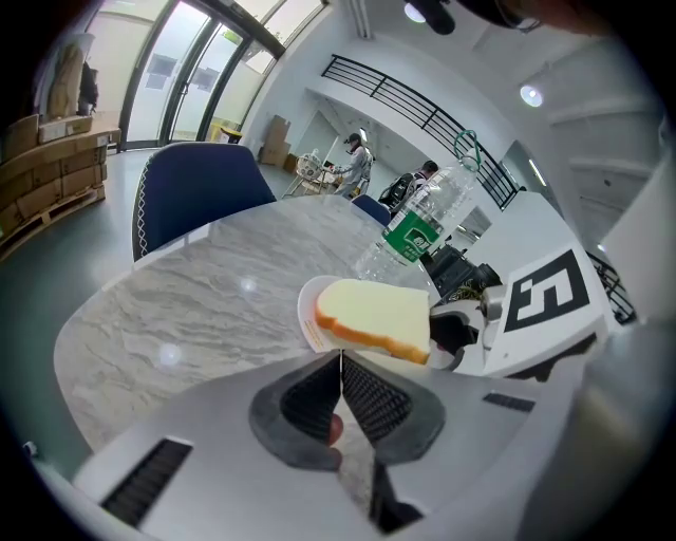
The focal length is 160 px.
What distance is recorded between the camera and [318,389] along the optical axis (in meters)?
0.077

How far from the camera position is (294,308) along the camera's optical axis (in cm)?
18.2

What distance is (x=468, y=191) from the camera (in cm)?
20.9

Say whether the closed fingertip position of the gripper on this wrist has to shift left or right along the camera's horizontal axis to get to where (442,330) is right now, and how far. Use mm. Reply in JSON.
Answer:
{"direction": "right", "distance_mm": 110}

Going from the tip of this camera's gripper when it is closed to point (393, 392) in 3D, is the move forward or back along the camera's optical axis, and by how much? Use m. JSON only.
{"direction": "back", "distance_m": 0.052}

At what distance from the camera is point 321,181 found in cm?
255.0

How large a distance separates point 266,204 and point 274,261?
0.607 feet

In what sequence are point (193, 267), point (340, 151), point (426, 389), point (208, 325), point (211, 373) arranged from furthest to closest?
point (340, 151)
point (193, 267)
point (208, 325)
point (211, 373)
point (426, 389)

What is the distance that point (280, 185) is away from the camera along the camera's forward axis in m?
2.817

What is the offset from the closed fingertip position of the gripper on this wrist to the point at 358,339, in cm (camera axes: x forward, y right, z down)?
(3.8, 1.1, 1.4)

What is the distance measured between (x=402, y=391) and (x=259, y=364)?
0.388ft

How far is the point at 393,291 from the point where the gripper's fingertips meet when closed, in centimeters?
10.0

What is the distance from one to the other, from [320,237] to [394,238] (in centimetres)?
16.6

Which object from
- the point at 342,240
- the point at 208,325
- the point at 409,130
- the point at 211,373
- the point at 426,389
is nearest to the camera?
the point at 426,389

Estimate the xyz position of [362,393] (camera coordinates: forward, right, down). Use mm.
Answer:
(78, 14, 71)

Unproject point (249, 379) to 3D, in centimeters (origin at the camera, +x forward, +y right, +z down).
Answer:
(6.3, -4.3, 5.3)

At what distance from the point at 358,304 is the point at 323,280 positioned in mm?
78

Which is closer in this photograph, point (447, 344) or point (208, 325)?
point (208, 325)

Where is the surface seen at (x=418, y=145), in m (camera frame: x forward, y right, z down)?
(2.952, 1.877, -2.960)

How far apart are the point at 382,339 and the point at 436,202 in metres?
0.223

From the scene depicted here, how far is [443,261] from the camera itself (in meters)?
3.230

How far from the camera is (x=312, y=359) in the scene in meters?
0.093

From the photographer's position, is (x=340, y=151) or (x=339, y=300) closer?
(x=339, y=300)

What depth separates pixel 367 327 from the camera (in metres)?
0.150

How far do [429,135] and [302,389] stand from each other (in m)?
4.736

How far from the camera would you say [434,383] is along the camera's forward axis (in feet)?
0.185
